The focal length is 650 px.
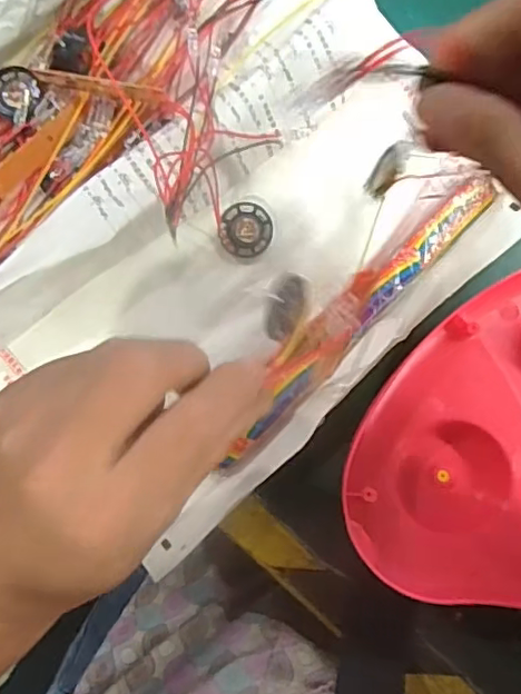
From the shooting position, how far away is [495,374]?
0.32 meters

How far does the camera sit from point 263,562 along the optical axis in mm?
339

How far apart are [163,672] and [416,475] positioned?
18.4 cm

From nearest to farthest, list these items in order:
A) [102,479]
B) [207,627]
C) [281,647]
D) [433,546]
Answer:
[102,479] → [433,546] → [281,647] → [207,627]

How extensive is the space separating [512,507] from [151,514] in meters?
0.19

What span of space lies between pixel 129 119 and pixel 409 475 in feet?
0.77

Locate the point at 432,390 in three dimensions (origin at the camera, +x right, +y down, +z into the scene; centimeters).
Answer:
(8.5, 2.2, 31.8)

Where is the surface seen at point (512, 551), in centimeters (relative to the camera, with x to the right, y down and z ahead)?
(12.1, 9.8, 30.6)

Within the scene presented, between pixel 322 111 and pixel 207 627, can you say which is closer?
pixel 322 111

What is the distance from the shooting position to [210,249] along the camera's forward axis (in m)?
0.34

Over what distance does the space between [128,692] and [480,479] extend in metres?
0.23

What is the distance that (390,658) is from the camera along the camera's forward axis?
0.32 meters

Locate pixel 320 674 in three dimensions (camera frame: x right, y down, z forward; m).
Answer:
(0.031, 0.168, 0.327)

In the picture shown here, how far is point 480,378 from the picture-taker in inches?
12.57

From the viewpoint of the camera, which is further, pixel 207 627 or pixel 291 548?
pixel 207 627

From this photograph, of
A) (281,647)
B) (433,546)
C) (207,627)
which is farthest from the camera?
(207,627)

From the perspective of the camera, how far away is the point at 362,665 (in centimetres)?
31.5

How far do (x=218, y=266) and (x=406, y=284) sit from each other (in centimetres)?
10.1

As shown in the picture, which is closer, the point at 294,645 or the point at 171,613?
the point at 294,645

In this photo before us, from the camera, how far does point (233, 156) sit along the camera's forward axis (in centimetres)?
32.4

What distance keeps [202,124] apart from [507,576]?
259 mm

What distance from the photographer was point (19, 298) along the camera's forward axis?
31.5cm

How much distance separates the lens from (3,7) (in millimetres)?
328
